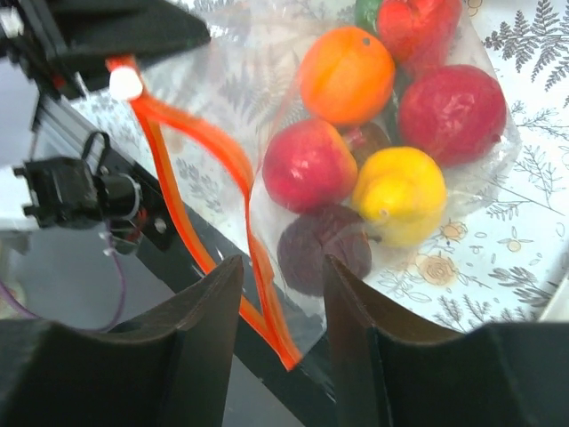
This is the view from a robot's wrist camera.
Query: How wide is the red fruit at [453, 110] from the gripper's point of view?
Result: 0.071 metres
Query: Give the depth of the red fruit at [453, 110] relative to the camera.
Result: 0.229 metres
Query: depth from camera for the yellow lemon at [400, 191]
Result: 0.232 metres
